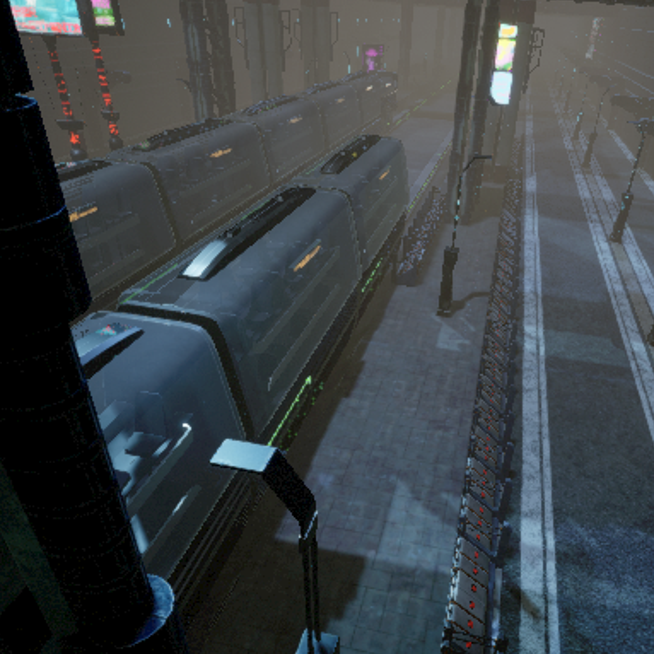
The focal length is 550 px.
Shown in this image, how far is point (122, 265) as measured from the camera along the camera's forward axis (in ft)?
58.3

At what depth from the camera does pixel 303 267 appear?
505 inches

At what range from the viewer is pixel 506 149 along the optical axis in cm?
3509

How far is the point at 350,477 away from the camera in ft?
41.9

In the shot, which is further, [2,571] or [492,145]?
[492,145]

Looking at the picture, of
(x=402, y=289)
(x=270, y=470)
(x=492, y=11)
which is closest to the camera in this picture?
(x=270, y=470)

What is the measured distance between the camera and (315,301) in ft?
54.4

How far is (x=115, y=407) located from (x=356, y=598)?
557 centimetres

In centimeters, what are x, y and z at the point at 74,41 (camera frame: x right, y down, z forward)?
(-1593, -1819, 3980)

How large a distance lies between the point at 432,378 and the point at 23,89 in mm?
15409

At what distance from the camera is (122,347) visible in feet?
27.5

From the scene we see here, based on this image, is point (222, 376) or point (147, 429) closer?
point (147, 429)

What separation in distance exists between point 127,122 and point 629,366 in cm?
4136

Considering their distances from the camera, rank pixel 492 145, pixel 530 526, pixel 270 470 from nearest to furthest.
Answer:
pixel 270 470
pixel 530 526
pixel 492 145

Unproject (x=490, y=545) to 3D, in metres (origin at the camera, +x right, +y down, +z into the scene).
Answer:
(3.41, 4.55, 10.64)

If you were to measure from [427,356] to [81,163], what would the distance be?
11.6 m

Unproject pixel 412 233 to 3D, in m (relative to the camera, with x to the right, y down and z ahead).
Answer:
(3.98, -4.14, 24.78)

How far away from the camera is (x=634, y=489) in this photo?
12.0 meters

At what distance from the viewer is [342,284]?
17673 mm

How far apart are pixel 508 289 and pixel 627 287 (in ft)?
18.6

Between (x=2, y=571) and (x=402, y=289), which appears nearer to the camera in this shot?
(x=2, y=571)

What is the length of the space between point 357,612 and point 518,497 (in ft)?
15.4

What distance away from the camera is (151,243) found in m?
20.1
